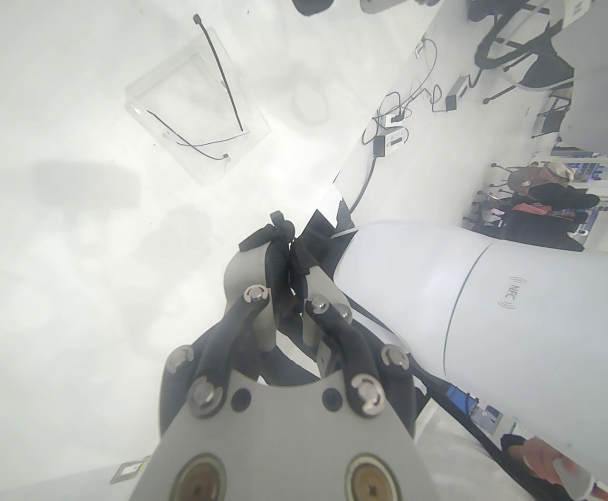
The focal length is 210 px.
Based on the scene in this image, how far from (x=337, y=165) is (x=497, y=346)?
0.32 metres

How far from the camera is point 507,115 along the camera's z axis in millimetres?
2776

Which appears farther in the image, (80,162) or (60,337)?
(60,337)

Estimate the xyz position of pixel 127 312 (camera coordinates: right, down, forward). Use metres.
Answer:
(-0.189, 0.073, 0.242)

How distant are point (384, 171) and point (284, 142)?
152.4 cm

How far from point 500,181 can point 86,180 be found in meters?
4.75

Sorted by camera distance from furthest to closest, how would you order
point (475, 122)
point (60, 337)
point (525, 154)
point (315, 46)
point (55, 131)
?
point (525, 154) > point (475, 122) > point (315, 46) > point (60, 337) > point (55, 131)

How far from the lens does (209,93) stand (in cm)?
22.6

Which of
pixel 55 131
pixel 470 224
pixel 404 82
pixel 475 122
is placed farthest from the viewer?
pixel 470 224

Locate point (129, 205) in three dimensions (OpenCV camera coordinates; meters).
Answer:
(-0.165, -0.044, 0.215)

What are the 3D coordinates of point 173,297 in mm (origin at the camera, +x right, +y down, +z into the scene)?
(-151, 62, 267)

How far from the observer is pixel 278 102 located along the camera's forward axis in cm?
27.4

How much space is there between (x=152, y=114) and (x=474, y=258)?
0.40 meters

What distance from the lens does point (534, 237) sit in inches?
103.13

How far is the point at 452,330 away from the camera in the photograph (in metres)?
0.26

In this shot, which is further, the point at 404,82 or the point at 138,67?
the point at 404,82

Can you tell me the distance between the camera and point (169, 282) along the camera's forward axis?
260 mm

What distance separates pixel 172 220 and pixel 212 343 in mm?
211

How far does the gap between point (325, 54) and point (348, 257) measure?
1.026 feet

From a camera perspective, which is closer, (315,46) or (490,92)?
(315,46)

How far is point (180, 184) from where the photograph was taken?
236 mm

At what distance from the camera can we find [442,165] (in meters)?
2.13

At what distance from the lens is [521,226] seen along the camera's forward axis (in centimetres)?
273.4
